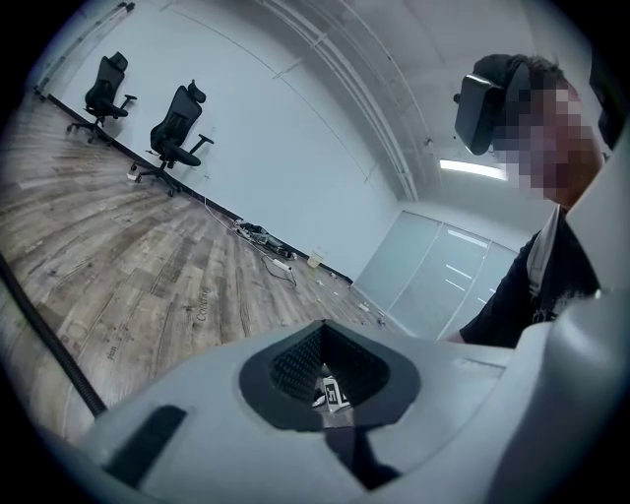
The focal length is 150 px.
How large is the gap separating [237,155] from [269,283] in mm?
1792

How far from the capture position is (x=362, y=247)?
11.889 ft

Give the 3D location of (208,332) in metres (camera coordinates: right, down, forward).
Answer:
(-0.394, 0.289, 0.416)

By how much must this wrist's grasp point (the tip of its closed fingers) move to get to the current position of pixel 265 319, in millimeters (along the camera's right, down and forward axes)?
(-285, 297, 584)

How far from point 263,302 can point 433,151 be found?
3.31m

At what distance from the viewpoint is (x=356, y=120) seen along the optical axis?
2229 millimetres

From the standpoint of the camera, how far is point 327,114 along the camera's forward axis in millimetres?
1958

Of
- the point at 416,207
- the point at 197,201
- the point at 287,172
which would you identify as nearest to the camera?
the point at 197,201

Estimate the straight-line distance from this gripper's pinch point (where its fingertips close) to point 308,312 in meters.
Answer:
1.03

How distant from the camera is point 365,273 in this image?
11.919 feet

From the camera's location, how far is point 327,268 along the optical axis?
129.21 inches

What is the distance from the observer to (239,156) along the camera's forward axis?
1.67 metres

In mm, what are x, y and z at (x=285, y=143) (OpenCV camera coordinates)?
(-498, -1579, 1892)

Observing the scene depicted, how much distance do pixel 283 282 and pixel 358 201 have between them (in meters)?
2.44

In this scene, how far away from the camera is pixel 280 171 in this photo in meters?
2.04

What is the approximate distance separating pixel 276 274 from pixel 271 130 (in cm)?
196.9

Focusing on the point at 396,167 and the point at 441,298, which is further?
the point at 396,167

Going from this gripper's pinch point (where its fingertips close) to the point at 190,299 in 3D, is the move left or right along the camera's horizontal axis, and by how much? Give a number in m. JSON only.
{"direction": "left", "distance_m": 0.527}

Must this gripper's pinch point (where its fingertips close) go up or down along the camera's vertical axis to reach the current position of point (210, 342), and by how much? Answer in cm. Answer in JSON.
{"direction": "down", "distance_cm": 25.5}

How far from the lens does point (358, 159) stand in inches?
103.02

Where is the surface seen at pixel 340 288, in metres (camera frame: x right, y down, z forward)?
(0.338, 0.644, 2.440)

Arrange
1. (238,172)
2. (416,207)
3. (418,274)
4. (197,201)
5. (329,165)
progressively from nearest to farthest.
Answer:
(197,201)
(238,172)
(329,165)
(418,274)
(416,207)

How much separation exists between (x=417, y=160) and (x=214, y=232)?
414.5cm

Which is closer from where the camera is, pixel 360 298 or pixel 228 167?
pixel 228 167

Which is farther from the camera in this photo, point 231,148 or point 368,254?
point 368,254

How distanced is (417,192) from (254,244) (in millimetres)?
4117

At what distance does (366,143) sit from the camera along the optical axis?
2541 millimetres
